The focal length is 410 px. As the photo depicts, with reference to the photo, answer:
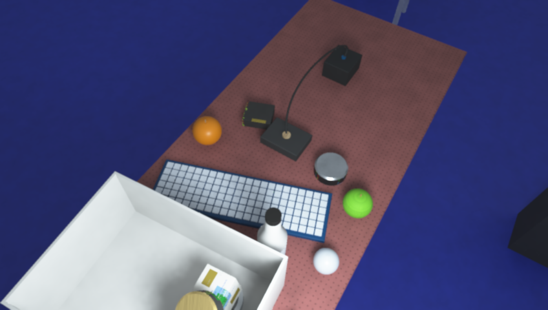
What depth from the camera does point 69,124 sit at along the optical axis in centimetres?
198.1

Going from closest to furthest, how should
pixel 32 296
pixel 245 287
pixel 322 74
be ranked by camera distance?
pixel 32 296 → pixel 245 287 → pixel 322 74

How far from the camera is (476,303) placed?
1.55 meters

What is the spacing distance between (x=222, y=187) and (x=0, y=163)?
1375 mm

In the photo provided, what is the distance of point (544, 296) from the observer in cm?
157.0

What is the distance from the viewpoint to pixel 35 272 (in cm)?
74.7

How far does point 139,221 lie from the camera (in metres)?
0.98

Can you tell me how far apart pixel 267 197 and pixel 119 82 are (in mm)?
1467

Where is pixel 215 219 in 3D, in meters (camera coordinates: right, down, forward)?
(-0.139, 0.153, 0.986)

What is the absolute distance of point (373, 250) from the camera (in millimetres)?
1657

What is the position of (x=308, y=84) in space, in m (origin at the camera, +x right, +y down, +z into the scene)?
(0.105, -0.214, 1.250)

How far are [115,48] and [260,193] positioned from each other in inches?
66.08

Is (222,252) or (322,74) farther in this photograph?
(322,74)

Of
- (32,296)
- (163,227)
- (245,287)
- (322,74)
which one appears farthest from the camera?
(322,74)

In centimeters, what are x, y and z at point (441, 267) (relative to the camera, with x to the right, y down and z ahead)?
(65.9, 44.3, 162.5)

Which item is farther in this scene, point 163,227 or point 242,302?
point 163,227

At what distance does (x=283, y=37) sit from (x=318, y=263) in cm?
78.9

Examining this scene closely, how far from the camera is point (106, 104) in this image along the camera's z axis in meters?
2.06

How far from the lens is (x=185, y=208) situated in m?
0.81

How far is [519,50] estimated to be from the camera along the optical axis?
2364 mm

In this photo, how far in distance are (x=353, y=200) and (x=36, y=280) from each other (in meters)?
0.66

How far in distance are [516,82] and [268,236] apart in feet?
6.60

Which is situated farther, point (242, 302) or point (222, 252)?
point (222, 252)
